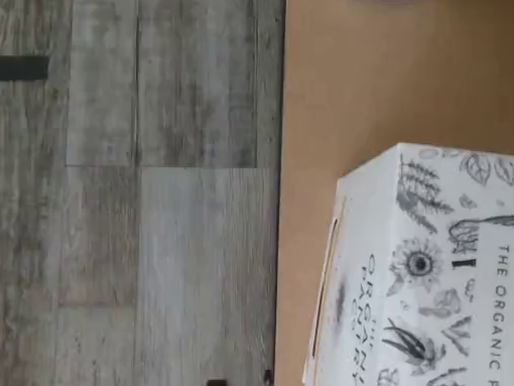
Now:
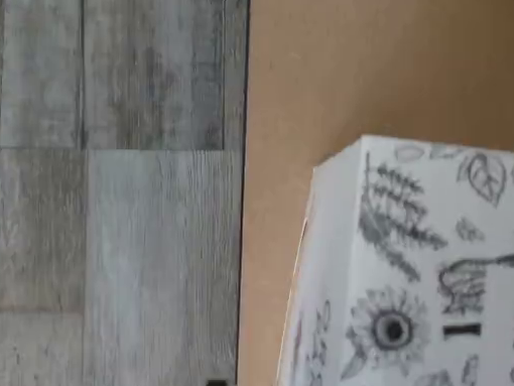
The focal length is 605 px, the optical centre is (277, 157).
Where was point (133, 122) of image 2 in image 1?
[179, 144]
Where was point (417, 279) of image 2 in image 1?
[435, 232]
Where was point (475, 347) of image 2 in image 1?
[472, 273]
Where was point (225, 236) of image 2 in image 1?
[257, 241]
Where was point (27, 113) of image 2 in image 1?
[90, 136]
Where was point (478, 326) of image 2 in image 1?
[474, 260]
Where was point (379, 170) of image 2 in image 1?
[409, 165]
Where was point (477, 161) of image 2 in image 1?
[472, 159]
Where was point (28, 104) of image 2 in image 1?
[90, 129]
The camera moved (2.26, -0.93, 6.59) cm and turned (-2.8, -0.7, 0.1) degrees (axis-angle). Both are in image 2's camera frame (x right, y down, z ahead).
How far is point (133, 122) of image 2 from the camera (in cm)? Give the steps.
Match in image 1: (179, 144)
Lens distortion: small
Corrected for the turn = (179, 144) rotated by (2.8, 0.7, -0.1) degrees = (186, 115)
Disparity in x = 186 - 133 = 53 px
Pixels from centre = 186 - 277 = -91 px
Depth = (focal length * move right - pixels from centre * move ahead) / disparity = (605 * 2.26 - (-91) * 6.59) / 53 = (1367.3 - (-599.69)) / 53 = 1966.99 / 53 = 37.1 cm
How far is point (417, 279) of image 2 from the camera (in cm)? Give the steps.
Match in image 1: (435, 232)
Lens distortion: small
Corrected for the turn = (435, 232) rotated by (2.8, 0.7, -0.1) degrees = (442, 202)
Disparity in y = 202 - 279 = -77 px
Pixels from centre = 202 - 157 = 45 px
Depth = (focal length * move down - pixels from centre * move ahead) / disparity = (605 * (-0.93) - 45 * 6.59) / (-77) = (-562.65 - 296.55) / (-77) = -859.2 / (-77) = 11.2 cm
